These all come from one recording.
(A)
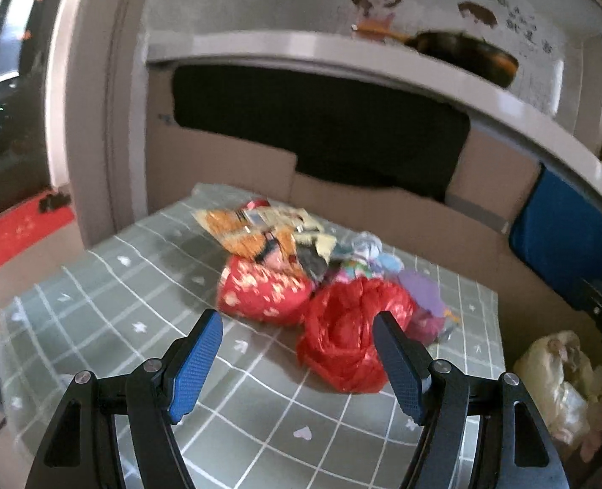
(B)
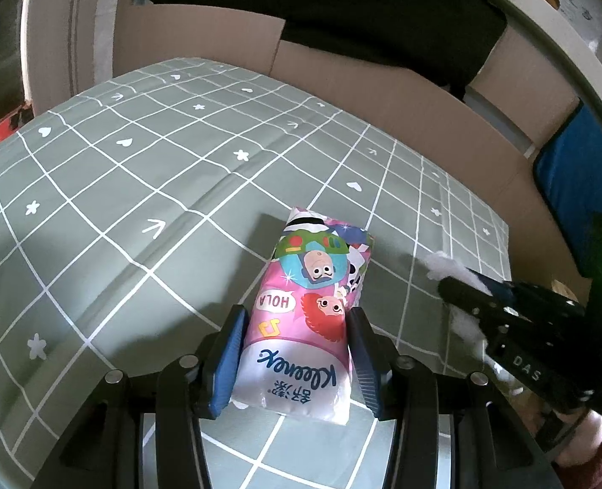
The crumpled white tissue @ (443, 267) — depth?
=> The z-distance from the camera to the crumpled white tissue @ (443, 267) is 20.0cm.
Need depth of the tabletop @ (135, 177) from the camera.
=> Seen from the camera, the tabletop @ (135, 177) lies at a depth of 15.2cm.
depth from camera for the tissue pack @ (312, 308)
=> Along the camera's viewing axis, the tissue pack @ (312, 308) is 10.9cm out.
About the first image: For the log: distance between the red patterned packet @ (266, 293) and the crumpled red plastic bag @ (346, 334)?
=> The red patterned packet @ (266, 293) and the crumpled red plastic bag @ (346, 334) sit about 8.1cm from each other.
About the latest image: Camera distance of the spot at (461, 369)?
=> The z-distance from the camera to the spot at (461, 369) is 14.7cm.
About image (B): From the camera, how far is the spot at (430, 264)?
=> From where the picture was taken, the spot at (430, 264) is about 20.1cm away.
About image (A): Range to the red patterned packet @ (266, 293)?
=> The z-distance from the camera to the red patterned packet @ (266, 293) is 23.2cm.
